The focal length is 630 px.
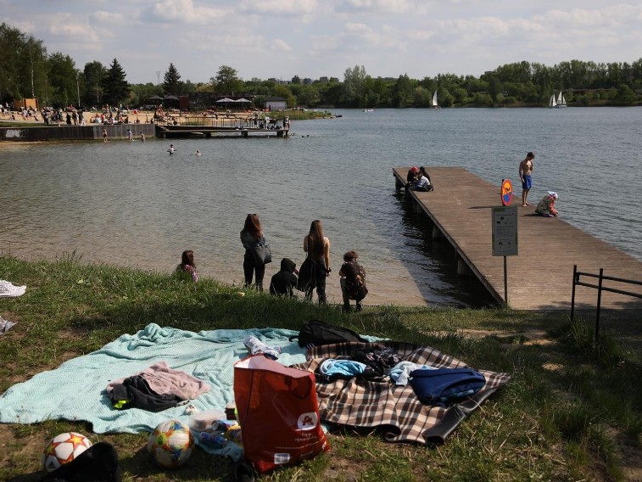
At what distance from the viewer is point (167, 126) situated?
7153 cm

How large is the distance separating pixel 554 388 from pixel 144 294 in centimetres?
593

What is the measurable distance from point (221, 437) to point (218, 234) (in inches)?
643

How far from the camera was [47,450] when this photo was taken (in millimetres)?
4718

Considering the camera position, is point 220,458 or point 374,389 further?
point 374,389

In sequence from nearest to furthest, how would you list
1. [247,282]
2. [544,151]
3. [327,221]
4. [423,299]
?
[247,282]
[423,299]
[327,221]
[544,151]

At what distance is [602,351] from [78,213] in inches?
878

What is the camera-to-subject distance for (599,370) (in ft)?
23.4

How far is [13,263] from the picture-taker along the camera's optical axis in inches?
455

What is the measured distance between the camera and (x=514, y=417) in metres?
5.49

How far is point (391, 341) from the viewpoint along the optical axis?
6988mm

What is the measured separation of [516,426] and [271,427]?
212cm

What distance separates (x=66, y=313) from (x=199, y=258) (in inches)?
365

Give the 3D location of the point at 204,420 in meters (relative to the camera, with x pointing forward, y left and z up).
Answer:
(5.29, 0.97, -1.50)

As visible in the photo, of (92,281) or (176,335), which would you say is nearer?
(176,335)

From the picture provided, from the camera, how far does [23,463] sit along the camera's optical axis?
4.90 metres

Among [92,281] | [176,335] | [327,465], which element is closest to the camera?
[327,465]

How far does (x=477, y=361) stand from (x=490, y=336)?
182 cm

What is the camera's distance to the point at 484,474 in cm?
467

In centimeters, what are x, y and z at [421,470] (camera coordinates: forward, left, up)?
(480, -76, -175)

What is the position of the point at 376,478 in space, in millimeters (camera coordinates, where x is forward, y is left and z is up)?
(4691, -417, -1763)

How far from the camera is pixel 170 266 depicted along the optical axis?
1697 cm

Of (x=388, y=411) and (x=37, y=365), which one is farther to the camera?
(x=37, y=365)
